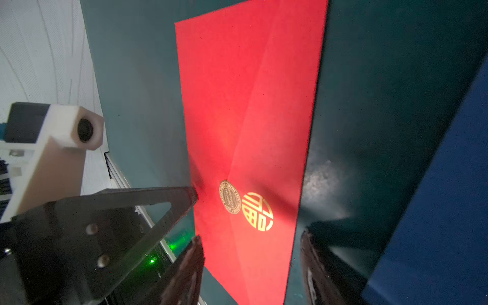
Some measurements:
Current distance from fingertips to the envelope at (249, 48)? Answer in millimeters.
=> 99 mm.
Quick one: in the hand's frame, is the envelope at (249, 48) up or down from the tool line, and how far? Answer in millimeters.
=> 92 mm up.
